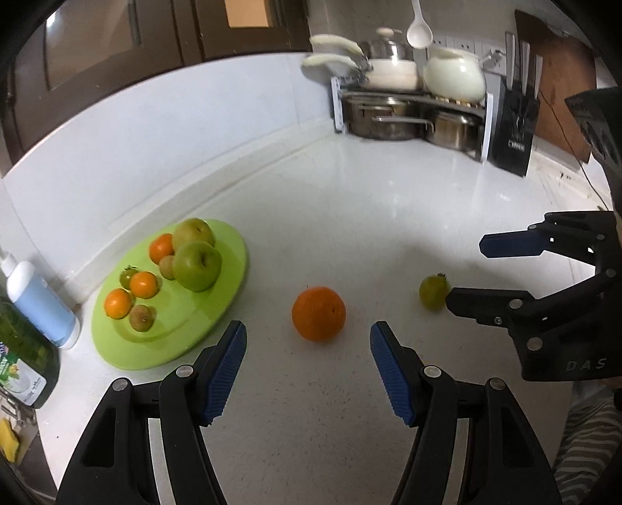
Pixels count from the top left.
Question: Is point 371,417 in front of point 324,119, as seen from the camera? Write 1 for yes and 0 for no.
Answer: 1

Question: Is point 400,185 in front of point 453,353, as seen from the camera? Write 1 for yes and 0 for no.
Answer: 0

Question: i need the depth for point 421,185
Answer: 0.342 meters

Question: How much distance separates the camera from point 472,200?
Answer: 0.302 meters

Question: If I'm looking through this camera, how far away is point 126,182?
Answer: 0.274 meters

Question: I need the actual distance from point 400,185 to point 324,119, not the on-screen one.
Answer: 0.360 meters

